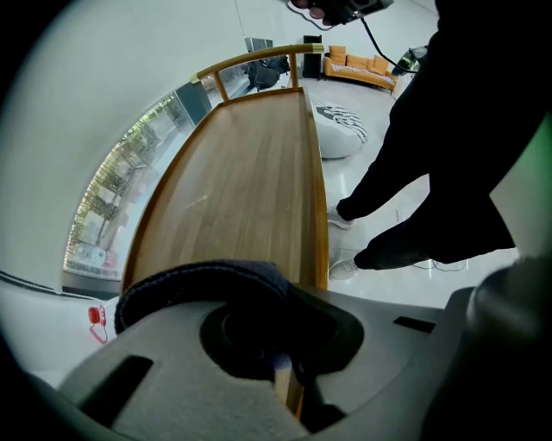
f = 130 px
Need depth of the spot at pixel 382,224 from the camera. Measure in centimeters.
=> 78.0 centimeters
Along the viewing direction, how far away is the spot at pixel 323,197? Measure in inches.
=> 5.5 inches
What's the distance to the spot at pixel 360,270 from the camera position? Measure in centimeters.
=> 70.1 centimeters
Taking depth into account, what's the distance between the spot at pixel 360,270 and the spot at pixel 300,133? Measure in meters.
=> 0.846 meters
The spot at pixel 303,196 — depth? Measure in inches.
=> 6.2 inches
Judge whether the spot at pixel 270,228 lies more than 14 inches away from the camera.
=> no
